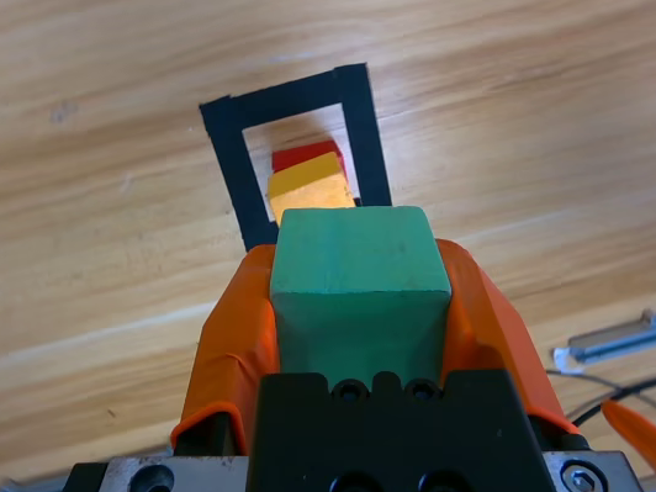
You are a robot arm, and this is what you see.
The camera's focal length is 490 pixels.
Judging by depth only, is the green cube located at (358, 273) nearer to the viewer than the yellow cube located at (310, 188)?
=> yes
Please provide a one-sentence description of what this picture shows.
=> A gripper with orange fingers holds a green block above a wooden surface, where a yellow block and a red block sit by a black square outline.
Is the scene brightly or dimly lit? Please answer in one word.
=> Brightly
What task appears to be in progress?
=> Stacking or placing coloured blocks
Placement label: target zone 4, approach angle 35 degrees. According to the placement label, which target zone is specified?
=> Target zone 4
